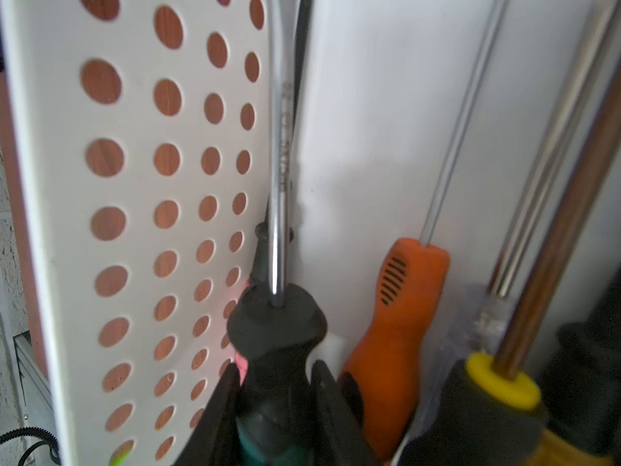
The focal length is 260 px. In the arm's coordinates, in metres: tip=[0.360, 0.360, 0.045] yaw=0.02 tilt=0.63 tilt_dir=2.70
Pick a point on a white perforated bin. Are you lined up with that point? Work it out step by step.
White perforated bin: pixel (56, 36)
Spot straight below the gripper: (309, 334)
Error right in the picture ≈ -0.018 m
Error up in the picture ≈ 0.090 m
Picture right, in the arm's axes = (cos(yaw), sin(yaw)) = (cos(0.02), sin(0.02)) = (1.000, 0.020)
Picture up, in the arm's axes = (-sin(yaw), cos(yaw)) = (-0.020, 1.000)
Move = error right · picture right + error up · picture up = -0.018 · (1.000, 0.020) + 0.090 · (-0.020, 1.000) = (-0.020, 0.090) m
Goal = tip + move = (0.360, 0.360) + (-0.020, 0.090) = (0.340, 0.450) m
Length of the move = √((-0.020)² + 0.090²) = 0.092 m
Lined up (within 0.02 m)? 0.092 ≥ 0.02, so no
